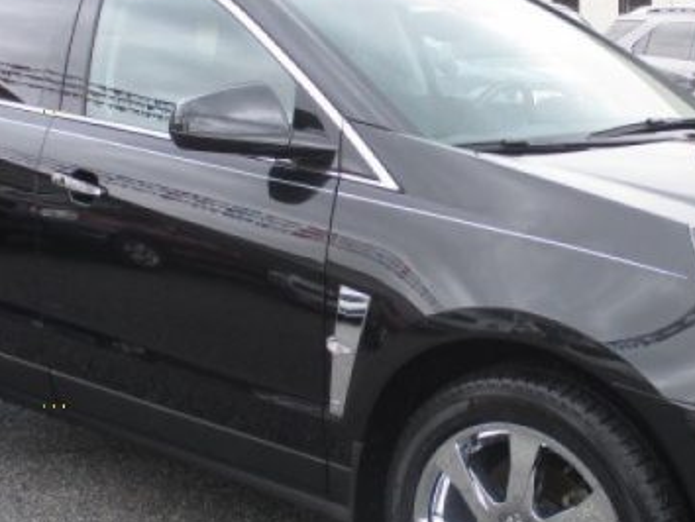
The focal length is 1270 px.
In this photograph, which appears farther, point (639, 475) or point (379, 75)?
point (379, 75)

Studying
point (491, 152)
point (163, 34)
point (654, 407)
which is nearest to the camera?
point (654, 407)

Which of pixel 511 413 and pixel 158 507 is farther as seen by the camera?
pixel 158 507

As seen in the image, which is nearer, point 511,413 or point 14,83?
point 511,413

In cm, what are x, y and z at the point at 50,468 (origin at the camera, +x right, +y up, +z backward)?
(-105, -74, -458)

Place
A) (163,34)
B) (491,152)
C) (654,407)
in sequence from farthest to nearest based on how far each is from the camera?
(163,34), (491,152), (654,407)

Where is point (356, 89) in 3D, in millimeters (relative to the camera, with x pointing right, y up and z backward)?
(25, 436, -3258)

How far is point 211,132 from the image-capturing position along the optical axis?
322 cm

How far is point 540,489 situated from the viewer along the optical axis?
278cm

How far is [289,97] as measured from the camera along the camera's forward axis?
3311 millimetres

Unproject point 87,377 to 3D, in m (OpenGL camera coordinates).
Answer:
(-0.76, -0.35, -3.79)

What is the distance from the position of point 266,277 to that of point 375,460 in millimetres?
536

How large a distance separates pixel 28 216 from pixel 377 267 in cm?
137

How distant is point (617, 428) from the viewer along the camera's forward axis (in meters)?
2.60

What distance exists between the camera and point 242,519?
4.05 metres

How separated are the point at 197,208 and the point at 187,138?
0.20 metres

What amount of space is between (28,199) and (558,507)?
193 cm

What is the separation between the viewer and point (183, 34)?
3.68 meters

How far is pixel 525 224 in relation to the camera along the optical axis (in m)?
2.80

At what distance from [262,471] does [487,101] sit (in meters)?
1.18

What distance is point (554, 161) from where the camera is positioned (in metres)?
3.05

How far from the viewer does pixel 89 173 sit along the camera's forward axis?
369 centimetres

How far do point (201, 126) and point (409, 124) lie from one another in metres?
0.52
